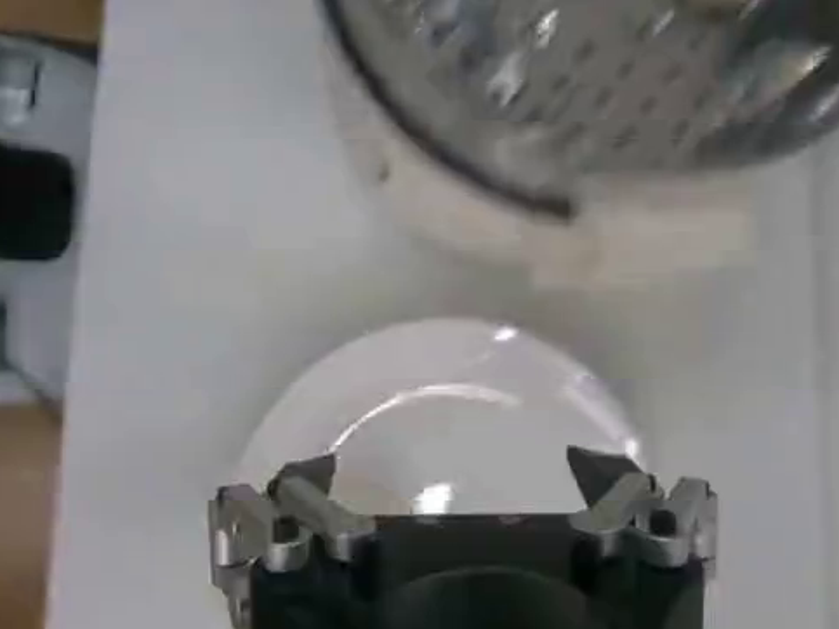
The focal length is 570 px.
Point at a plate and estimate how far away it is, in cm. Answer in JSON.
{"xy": [449, 407], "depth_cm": 41.6}
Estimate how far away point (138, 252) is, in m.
0.401
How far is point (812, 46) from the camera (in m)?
0.293
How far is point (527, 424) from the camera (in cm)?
42.3
